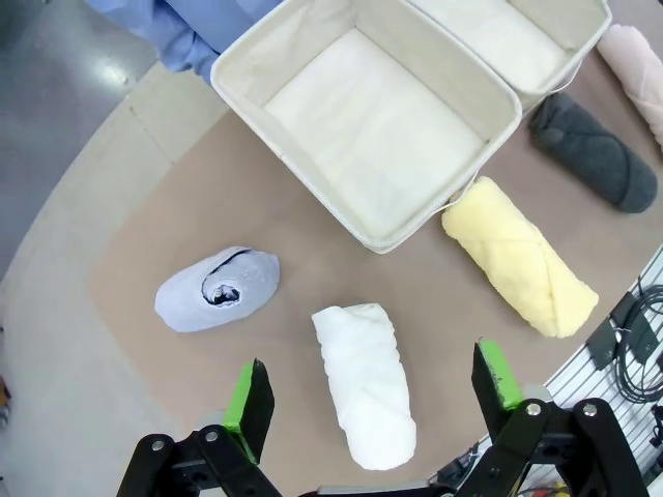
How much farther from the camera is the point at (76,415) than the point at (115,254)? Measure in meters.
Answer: 1.06 m
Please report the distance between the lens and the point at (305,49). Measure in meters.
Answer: 0.46 m
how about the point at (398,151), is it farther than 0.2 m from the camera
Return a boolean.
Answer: true
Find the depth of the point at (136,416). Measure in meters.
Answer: 1.52 m
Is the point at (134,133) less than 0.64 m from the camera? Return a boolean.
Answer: false
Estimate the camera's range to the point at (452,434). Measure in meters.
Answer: 0.47 m
